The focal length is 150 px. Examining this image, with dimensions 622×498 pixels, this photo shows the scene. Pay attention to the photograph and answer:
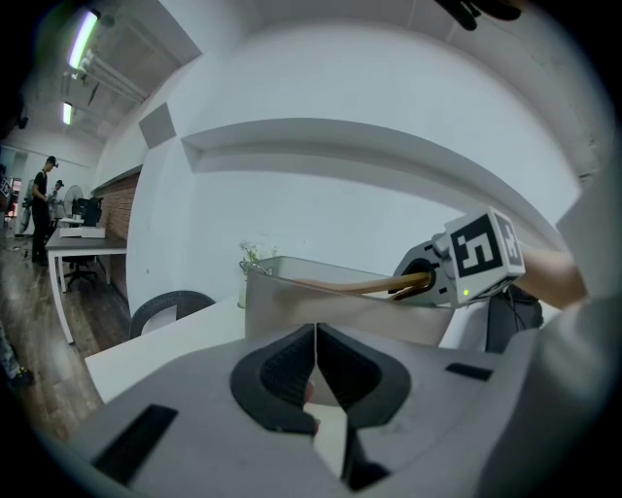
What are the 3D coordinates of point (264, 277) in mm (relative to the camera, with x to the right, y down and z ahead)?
(-59, 37, 179)

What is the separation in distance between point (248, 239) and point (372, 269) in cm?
53.6

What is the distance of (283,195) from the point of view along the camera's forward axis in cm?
58.7

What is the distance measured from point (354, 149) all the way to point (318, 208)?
0.987ft

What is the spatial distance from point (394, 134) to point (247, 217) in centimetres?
66.5

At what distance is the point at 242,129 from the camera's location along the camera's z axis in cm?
49.7

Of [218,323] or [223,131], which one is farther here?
[223,131]

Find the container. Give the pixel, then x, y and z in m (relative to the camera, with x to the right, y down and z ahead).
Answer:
[292,303], at (-0.025, 0.069, 0.176)

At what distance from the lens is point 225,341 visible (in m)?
0.31

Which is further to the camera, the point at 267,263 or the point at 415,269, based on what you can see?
the point at 267,263

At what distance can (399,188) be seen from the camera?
510 millimetres

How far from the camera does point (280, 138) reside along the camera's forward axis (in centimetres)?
55.1

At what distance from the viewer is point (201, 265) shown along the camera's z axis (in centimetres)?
66.9

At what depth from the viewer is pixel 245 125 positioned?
0.47 metres

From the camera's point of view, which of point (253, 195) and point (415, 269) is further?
point (253, 195)

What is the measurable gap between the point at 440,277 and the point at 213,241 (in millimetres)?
832

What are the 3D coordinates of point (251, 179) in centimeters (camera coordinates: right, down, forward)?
(-27.8, -31.9, 61.1)

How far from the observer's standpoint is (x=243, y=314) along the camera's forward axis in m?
0.46
